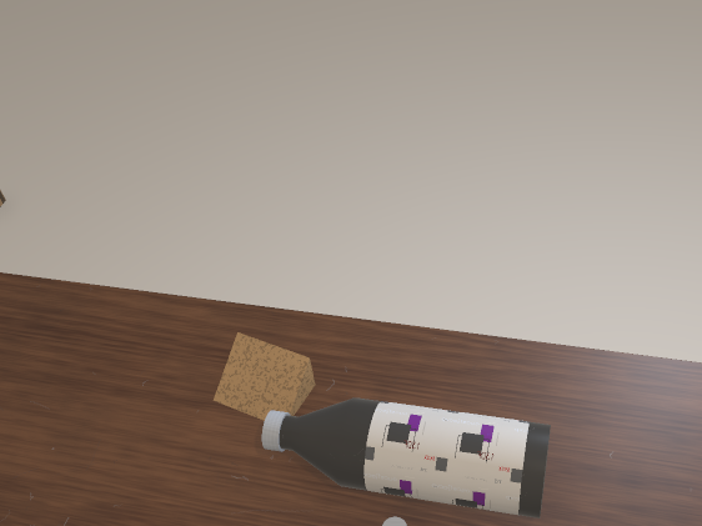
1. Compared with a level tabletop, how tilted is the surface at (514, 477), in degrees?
46
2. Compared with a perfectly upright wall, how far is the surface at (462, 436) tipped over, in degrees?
85
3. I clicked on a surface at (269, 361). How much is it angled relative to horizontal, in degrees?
36
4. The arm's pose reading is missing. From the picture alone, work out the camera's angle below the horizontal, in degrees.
43
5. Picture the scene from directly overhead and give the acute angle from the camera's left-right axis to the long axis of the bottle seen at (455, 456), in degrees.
15
